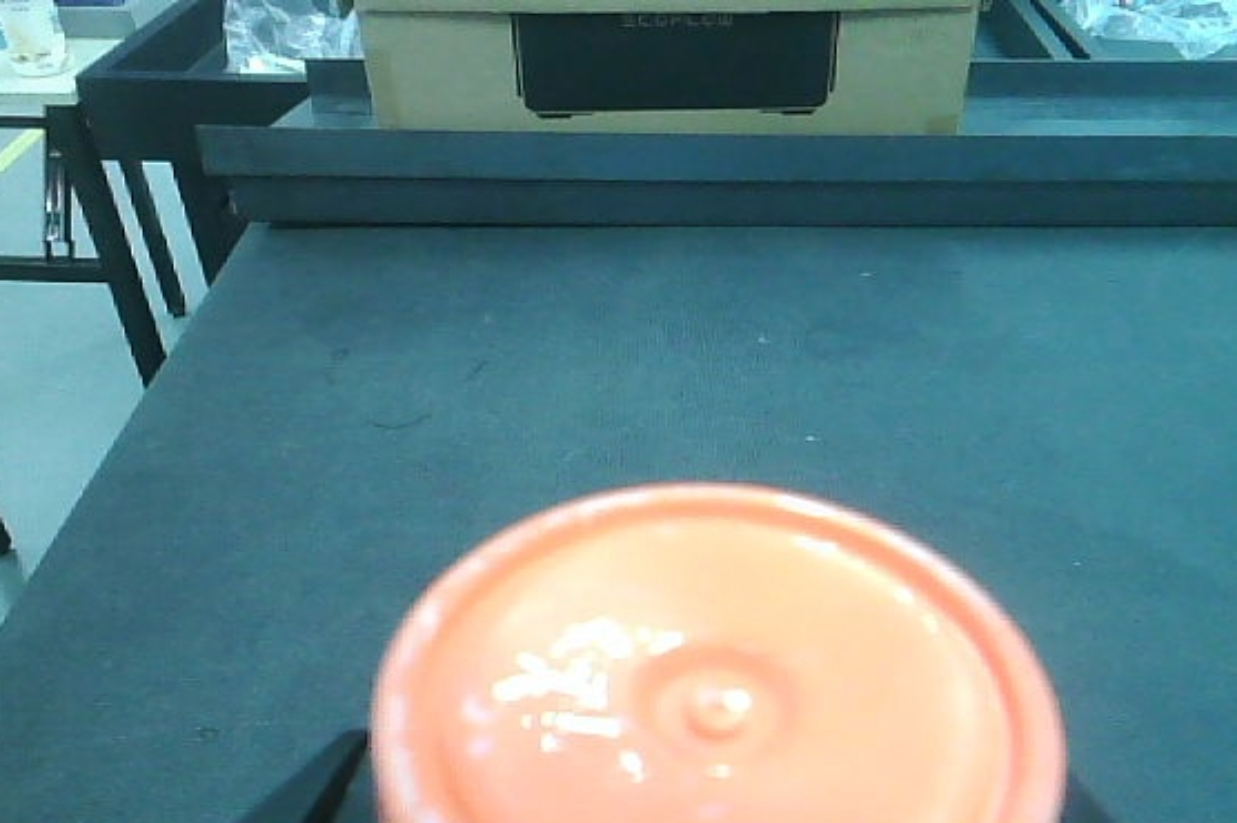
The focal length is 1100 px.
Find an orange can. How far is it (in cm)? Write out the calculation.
Position in the image: (721, 755)
Edges: (379, 776), (1062, 776)
Apparent size = 1062 - 379 = 683 px
True size ≈ 5.0 cm
Depth = focal length * true size / apparent size = 1100 * 5.0 / 683 = 8.1 cm
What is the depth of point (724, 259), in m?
0.856
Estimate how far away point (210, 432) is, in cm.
68.9
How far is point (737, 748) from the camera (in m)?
0.082
